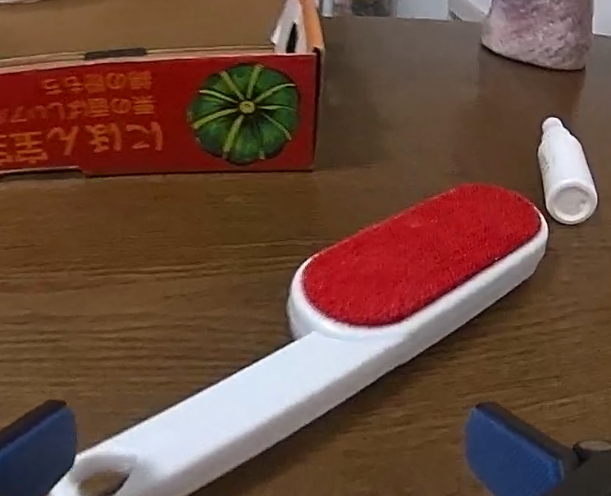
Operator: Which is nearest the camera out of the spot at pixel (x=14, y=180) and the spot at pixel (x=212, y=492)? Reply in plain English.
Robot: In the comparison between the spot at pixel (x=14, y=180) and the spot at pixel (x=212, y=492), the closer to the camera is the spot at pixel (x=212, y=492).
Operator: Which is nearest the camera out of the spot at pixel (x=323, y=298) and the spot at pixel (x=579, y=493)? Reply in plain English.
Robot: In the comparison between the spot at pixel (x=323, y=298) and the spot at pixel (x=579, y=493), the closer to the camera is the spot at pixel (x=579, y=493).
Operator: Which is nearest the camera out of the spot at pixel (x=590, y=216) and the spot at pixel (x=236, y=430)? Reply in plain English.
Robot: In the comparison between the spot at pixel (x=590, y=216) and the spot at pixel (x=236, y=430), the closer to the camera is the spot at pixel (x=236, y=430).
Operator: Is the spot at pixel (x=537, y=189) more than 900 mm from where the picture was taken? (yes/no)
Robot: No
